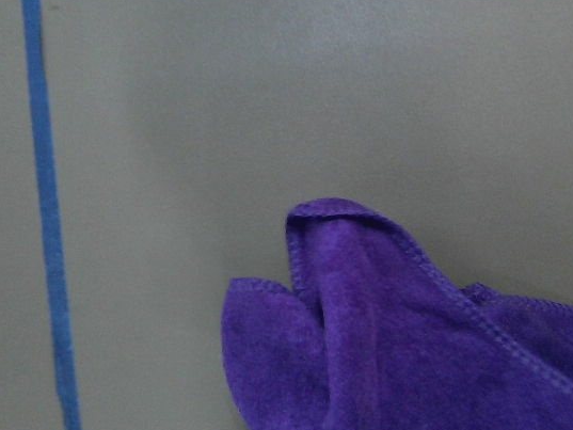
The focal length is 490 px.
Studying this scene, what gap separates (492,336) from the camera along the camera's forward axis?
0.202 meters

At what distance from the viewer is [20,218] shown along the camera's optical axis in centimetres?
24.4

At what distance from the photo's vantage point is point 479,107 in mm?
219

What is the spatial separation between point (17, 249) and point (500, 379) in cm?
22.8

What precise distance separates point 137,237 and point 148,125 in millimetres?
54

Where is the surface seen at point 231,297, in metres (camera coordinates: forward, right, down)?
(0.221, -0.025, 0.036)

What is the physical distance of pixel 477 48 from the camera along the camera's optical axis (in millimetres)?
219

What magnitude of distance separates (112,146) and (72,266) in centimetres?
6.1

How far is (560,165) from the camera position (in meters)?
0.215

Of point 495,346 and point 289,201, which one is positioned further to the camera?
point 289,201

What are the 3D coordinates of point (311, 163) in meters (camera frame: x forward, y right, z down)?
(0.228, 0.011, -0.024)

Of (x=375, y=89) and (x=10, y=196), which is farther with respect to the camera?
(x=10, y=196)

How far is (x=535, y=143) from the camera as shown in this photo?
0.709 feet

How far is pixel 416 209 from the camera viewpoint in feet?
0.729

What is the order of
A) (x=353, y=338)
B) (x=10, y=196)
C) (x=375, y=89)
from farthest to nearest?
(x=10, y=196), (x=375, y=89), (x=353, y=338)

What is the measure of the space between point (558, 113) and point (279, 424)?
0.590 feet

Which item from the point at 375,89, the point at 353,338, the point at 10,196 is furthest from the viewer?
the point at 10,196

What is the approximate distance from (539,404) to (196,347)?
15.0cm

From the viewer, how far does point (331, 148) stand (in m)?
0.227

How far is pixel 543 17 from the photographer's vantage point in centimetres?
21.6

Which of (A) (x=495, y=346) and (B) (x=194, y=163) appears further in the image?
(B) (x=194, y=163)

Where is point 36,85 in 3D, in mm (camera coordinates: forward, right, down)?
(243, -121, -63)
